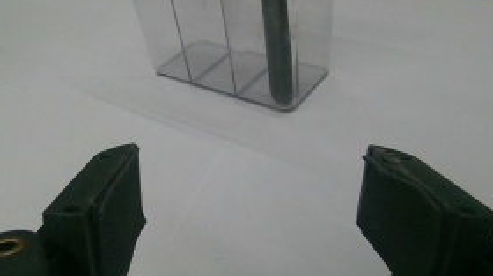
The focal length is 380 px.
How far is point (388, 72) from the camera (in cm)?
26.4
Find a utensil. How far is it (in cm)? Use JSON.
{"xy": [277, 36], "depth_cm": 21.0}
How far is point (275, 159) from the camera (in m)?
0.22
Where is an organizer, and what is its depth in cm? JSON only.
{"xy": [236, 27], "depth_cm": 22.3}
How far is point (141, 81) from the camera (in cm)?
30.3
